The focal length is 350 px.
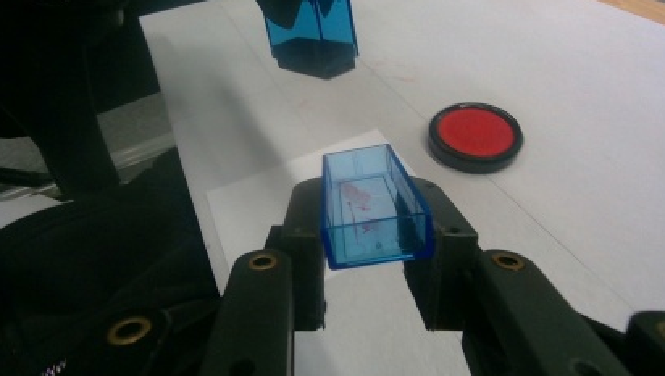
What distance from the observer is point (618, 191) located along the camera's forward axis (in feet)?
0.78

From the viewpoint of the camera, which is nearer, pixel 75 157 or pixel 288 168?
pixel 288 168

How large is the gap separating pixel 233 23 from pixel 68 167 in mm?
272

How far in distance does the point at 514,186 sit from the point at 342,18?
16.9cm

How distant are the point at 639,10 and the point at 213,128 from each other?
47.3cm

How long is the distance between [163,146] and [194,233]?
40.56 inches

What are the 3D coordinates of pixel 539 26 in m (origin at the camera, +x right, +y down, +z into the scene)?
(0.227, -0.177, 0.382)

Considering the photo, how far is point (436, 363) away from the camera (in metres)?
0.18

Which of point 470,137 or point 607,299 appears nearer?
point 607,299

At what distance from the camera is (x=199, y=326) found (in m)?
0.06

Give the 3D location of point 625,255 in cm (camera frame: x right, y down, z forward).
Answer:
(17.5, 4.0, 20.8)

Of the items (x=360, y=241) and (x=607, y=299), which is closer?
(x=360, y=241)

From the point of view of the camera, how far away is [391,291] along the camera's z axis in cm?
20.5

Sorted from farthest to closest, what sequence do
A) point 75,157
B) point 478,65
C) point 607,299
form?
1. point 75,157
2. point 478,65
3. point 607,299

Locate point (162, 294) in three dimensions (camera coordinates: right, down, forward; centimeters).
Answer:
(-9.5, 6.0, 19.5)

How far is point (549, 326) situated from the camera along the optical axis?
0.05m

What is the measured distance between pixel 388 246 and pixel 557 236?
193 mm

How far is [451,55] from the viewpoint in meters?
0.36

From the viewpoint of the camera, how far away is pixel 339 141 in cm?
28.8

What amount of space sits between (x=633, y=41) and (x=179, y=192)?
47.1cm

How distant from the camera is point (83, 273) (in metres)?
0.22

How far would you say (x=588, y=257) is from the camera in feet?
0.69

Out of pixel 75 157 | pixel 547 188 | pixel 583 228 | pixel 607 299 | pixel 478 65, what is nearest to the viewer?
pixel 607 299
